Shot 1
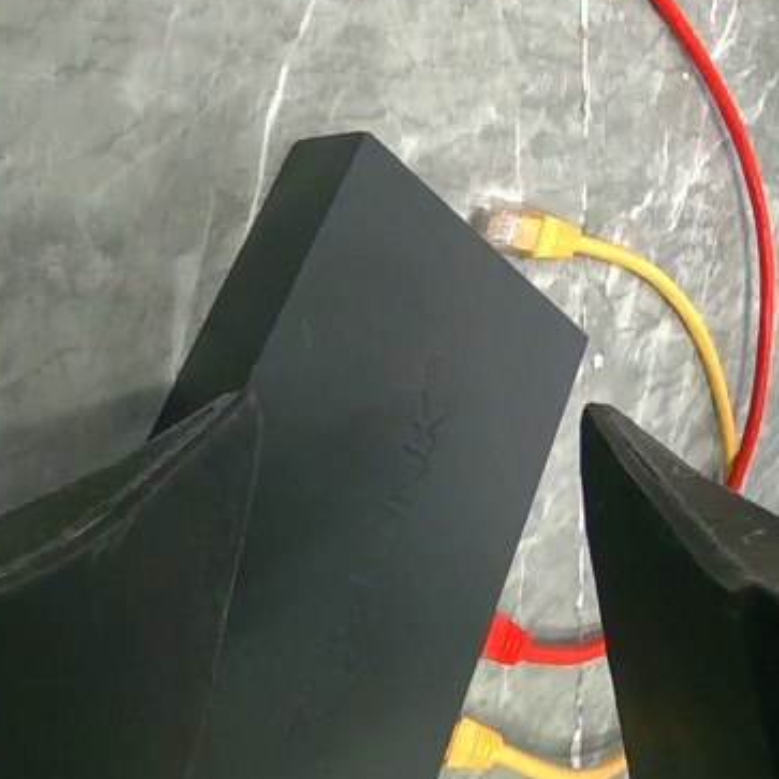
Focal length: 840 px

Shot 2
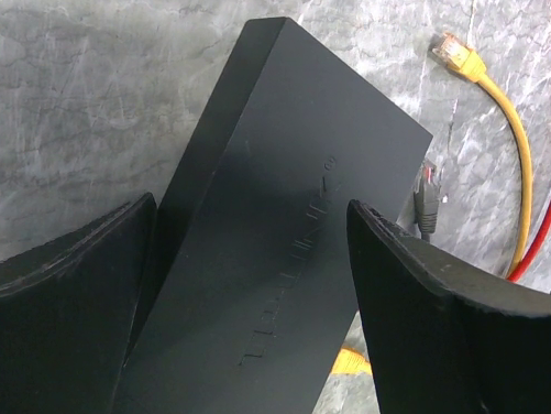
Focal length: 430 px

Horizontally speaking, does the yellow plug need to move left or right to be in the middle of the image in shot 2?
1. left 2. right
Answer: 1.
